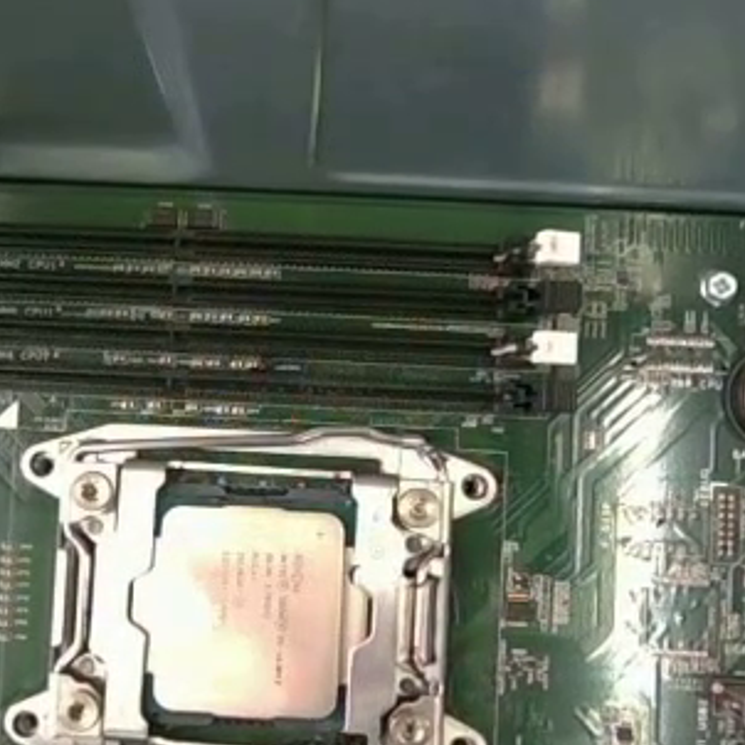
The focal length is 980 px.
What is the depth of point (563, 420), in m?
0.213
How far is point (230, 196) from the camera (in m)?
0.218
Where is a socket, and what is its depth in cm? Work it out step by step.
Pixel: (252, 472)
Edge pixels: (56, 600), (448, 611)
Size in pixels = √((448 − 56)² + (611 − 600)²) = 392 px
True size ≈ 8.3 cm
Distance from the camera = focal length × true size / size in pixels = 980 × 8.3 / 392 = 20.8 cm
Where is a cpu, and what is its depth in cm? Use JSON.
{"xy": [242, 615], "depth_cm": 20.3}
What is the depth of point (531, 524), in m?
0.211
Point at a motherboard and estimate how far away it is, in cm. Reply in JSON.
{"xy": [669, 539], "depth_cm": 21.1}
